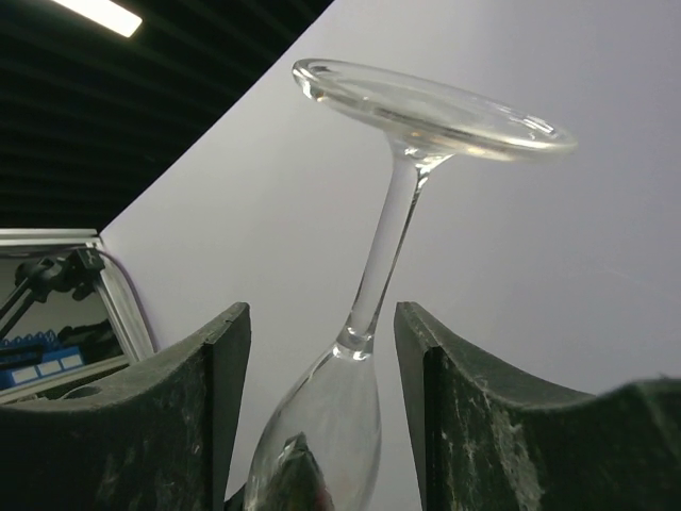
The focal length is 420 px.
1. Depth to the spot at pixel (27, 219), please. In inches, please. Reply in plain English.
The camera is separated from the spot at pixel (27, 219) by 89.4 in.
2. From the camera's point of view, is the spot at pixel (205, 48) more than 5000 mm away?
no
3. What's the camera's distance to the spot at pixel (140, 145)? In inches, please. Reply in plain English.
The range from the camera to the spot at pixel (140, 145) is 93.6 in.
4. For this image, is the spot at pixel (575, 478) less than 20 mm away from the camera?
no
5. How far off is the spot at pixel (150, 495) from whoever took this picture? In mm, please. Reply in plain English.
The spot at pixel (150, 495) has a depth from the camera of 72 mm.
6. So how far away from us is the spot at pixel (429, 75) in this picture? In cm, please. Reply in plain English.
The spot at pixel (429, 75) appears at a camera distance of 49.9 cm.
